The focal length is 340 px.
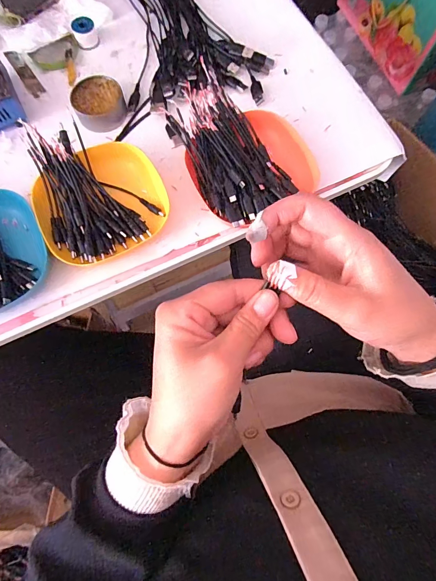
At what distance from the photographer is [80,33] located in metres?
0.460

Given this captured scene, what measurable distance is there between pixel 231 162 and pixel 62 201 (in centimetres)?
19.2

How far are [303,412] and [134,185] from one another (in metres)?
0.309

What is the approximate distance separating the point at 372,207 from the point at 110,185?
0.473 m

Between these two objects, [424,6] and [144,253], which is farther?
[424,6]

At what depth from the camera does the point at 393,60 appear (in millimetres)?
779

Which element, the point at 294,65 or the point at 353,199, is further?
the point at 353,199

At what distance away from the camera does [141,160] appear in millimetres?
403

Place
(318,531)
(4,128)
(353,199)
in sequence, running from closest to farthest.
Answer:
1. (318,531)
2. (4,128)
3. (353,199)

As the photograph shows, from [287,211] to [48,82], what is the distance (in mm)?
430

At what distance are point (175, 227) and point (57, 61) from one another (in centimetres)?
30.1

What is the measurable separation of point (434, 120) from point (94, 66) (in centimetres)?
60.6

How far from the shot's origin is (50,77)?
464 mm

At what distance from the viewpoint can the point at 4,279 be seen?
35.8 cm

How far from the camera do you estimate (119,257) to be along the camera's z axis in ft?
1.243

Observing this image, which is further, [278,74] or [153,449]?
[278,74]

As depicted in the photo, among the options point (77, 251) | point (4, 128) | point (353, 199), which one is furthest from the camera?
point (353, 199)

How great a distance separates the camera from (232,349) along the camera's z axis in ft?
0.671

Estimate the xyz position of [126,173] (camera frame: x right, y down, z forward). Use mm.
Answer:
(-107, -138, 401)

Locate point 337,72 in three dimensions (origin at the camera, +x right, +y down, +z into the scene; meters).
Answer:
(0.162, -0.295, 0.462)

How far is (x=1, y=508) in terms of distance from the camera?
1.953 ft

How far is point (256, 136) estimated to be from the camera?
1.354 ft

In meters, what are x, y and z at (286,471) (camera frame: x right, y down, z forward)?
(0.048, 0.127, 0.238)
